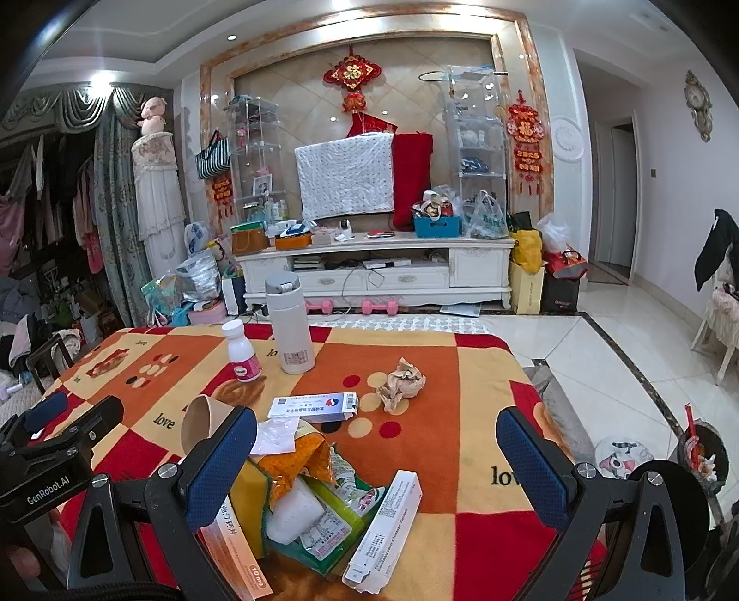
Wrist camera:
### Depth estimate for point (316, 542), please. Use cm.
about 19.2 centimeters

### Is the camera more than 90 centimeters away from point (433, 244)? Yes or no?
yes

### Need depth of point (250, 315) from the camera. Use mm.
about 2027 millimeters

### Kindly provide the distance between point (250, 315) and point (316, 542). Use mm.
about 2052 millimeters

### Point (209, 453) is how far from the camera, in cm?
about 7.3 centimeters

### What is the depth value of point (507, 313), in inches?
about 68.6 inches

